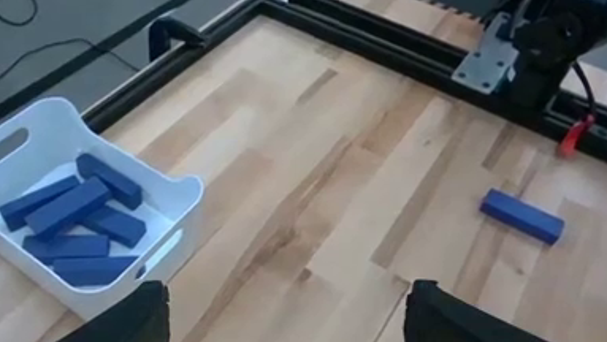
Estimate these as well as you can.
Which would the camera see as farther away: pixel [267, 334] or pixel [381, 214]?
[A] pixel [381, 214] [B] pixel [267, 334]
A

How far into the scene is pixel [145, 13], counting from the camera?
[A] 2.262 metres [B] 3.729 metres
A

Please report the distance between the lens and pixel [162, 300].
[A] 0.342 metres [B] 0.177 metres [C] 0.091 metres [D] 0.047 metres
C

